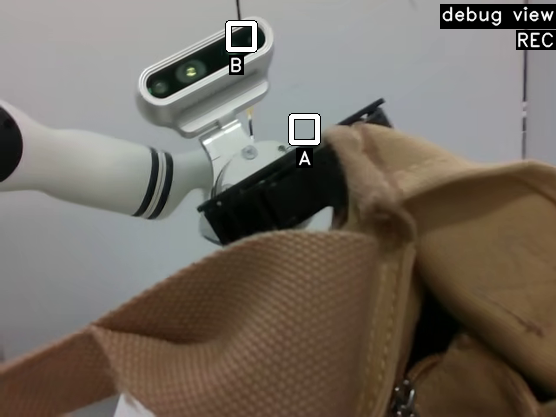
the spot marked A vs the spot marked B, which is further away The spot marked A.
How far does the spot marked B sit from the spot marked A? About 0.479 m.
